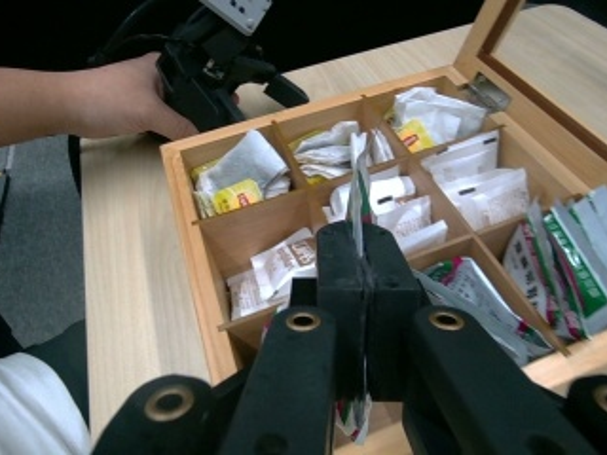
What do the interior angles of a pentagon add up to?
The interior angles of a simple pentagon add up to 540 degrees.
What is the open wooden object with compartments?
A divided storage box
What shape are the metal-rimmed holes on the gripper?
Round
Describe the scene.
A black gripper holds a thin packet above an open wooden box on a light wood table. The box's compartments hold various packets and tea bags, some with yellow labels. At the upper left, a person's hand holds another black device.
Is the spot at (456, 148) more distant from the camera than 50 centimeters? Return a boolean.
false
